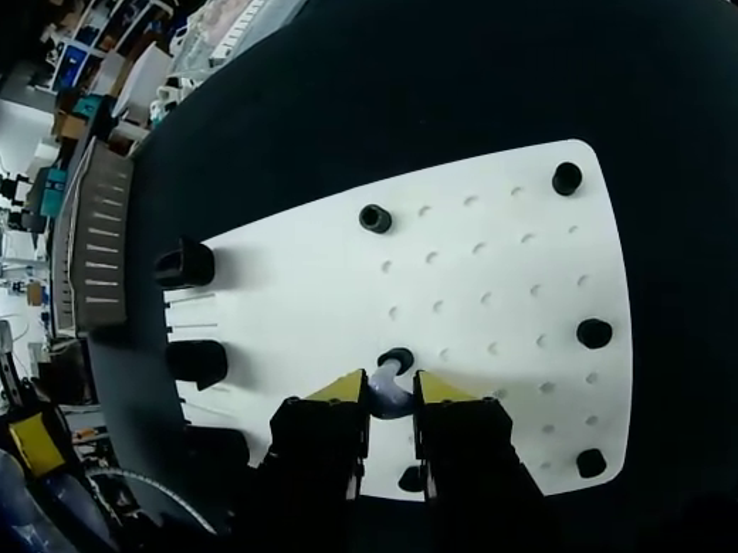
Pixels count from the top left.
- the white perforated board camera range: 4 inches.
